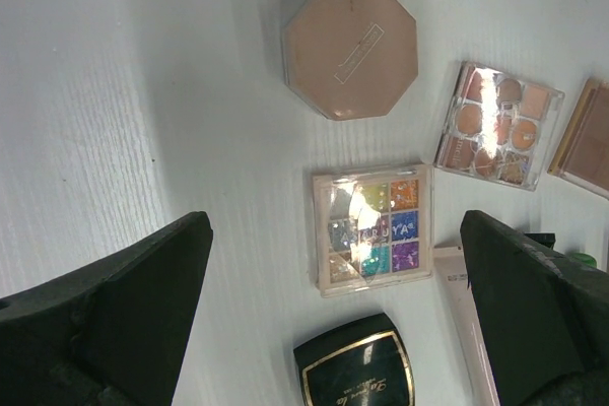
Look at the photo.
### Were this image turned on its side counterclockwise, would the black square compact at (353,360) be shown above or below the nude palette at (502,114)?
below

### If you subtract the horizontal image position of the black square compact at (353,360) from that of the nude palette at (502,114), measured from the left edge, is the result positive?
yes

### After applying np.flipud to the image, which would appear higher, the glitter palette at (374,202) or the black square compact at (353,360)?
the black square compact

